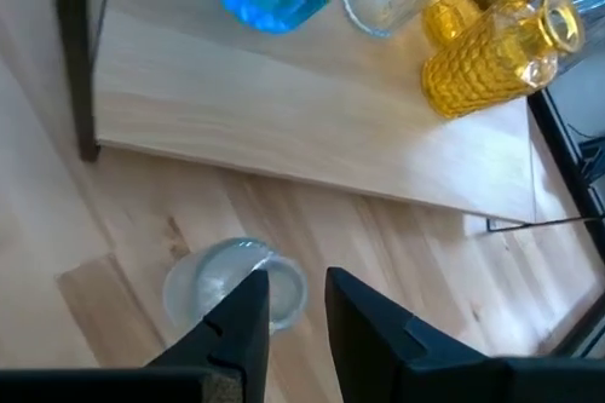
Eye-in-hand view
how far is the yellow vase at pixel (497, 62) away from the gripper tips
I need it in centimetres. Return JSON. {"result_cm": 26.9}
